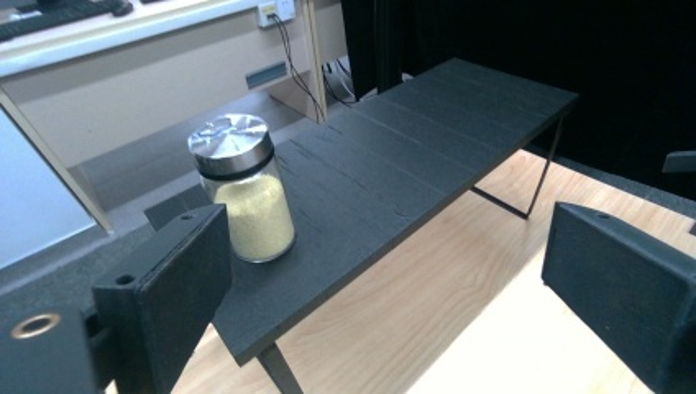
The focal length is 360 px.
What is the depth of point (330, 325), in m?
0.433
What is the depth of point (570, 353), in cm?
38.2
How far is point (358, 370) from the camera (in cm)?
39.0
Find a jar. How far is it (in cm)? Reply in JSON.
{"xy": [240, 187], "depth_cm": 21.4}
